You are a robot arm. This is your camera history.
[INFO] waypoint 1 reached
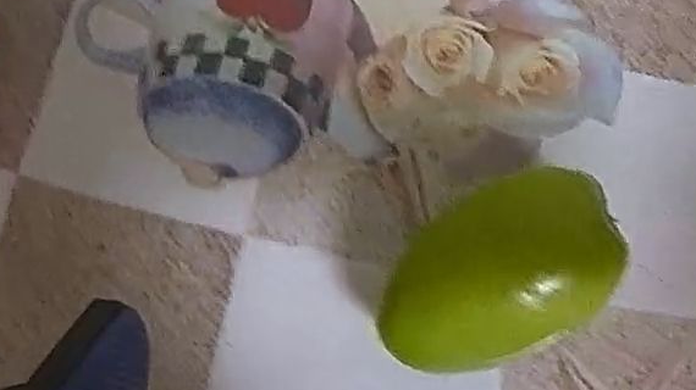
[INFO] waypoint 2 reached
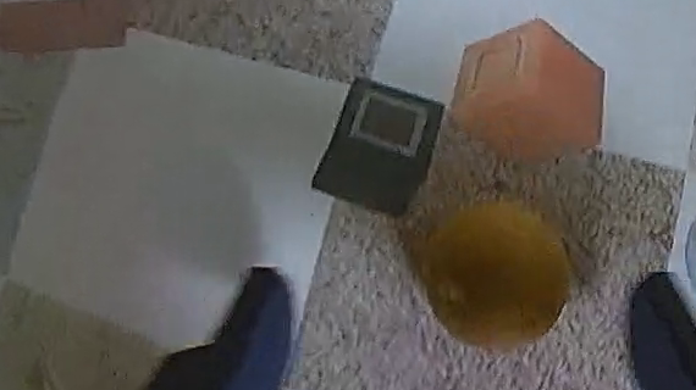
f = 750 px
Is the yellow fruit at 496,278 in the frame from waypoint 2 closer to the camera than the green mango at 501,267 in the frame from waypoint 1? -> Yes
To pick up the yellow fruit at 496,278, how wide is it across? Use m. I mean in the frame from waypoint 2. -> 0.026
